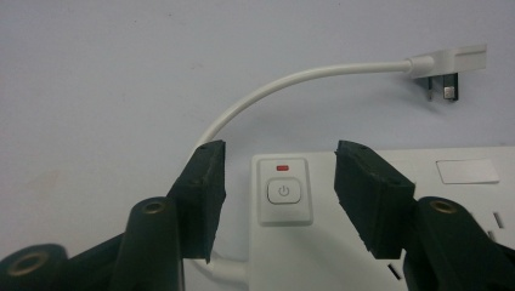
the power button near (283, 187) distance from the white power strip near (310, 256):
0.037 m
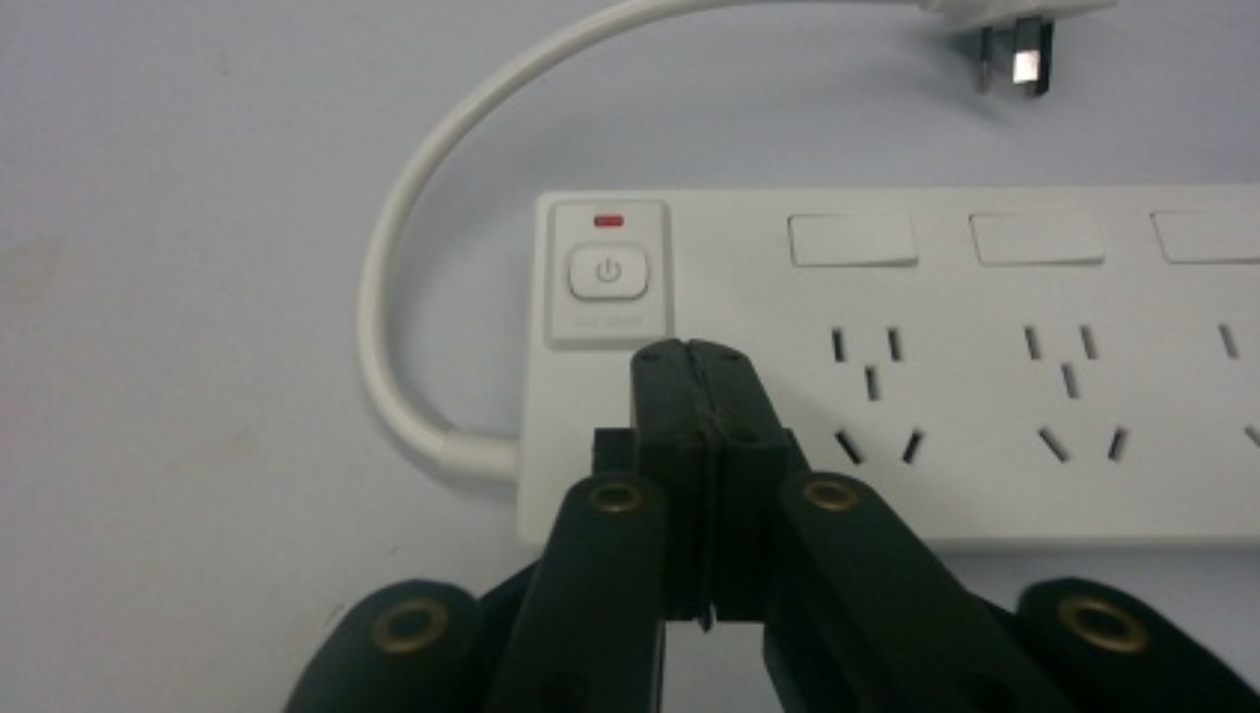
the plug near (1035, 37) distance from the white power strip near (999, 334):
0.102 m
